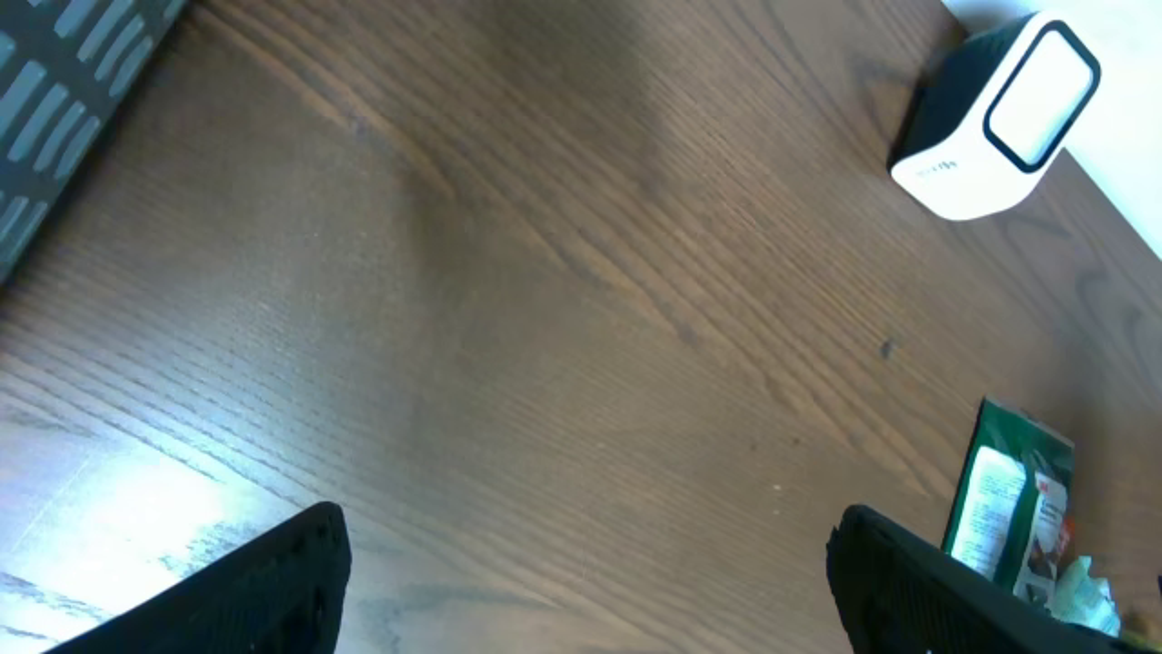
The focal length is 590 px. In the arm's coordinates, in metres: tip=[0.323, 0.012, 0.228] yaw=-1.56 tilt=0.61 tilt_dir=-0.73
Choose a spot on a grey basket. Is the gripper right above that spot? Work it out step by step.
Grey basket: pixel (111, 35)
Where the gripper would land: (393, 383)
Offset right in the picture: about -0.105 m
Offset up in the picture: about 0.136 m
Picture right, in the arm's axes = (cos(yaw), sin(yaw)) = (cos(-1.56), sin(-1.56)) = (0.011, -1.000)
Picture up, in the arm's axes = (-sin(yaw), cos(yaw)) = (1.000, 0.011)
Move = offset right * picture right + offset up * picture up = -0.105 * (0.011, -1.000) + 0.136 * (1.000, 0.011) = (0.135, 0.106) m
Target = tip + move = (0.323, 0.012) + (0.135, 0.106) = (0.458, 0.118) m
Length of the move = sqrt(0.135^2 + 0.106^2) = 0.172 m
Lined up (within 0.02 m)? 0.172 >= 0.02, so no
